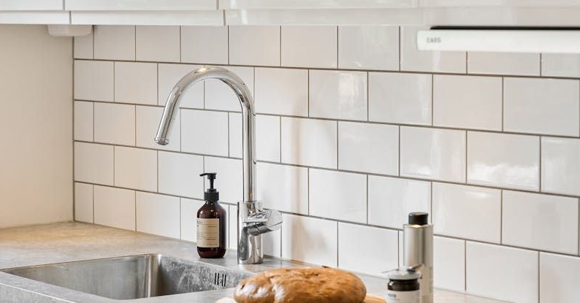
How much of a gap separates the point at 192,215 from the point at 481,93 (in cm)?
99

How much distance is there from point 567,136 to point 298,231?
0.77m

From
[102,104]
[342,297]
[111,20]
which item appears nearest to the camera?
[342,297]

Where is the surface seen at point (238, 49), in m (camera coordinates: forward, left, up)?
(2.74, 0.12, 0.24)

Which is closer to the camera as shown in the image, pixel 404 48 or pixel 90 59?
pixel 404 48

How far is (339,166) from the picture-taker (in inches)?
98.9

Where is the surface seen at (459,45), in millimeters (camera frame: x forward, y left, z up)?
(1804, -266, 167)

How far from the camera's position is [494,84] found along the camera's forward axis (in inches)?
85.3

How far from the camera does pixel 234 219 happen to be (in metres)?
2.81

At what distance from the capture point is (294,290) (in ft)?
6.55

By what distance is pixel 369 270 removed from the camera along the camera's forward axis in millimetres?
2452

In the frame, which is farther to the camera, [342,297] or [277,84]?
[277,84]

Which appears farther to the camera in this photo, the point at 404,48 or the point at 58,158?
the point at 58,158

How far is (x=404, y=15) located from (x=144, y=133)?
1273 millimetres

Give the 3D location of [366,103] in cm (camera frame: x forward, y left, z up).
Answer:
(243, -16, 10)

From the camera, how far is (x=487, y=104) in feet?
7.16

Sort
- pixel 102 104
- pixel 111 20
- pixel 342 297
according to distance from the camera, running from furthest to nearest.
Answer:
pixel 102 104 > pixel 111 20 > pixel 342 297

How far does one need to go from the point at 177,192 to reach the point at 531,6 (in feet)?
4.72

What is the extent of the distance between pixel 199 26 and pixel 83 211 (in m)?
0.73

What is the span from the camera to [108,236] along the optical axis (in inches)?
119

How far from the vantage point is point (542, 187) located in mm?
2106

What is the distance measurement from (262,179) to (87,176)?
0.74 metres

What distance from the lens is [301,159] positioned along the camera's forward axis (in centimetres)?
261
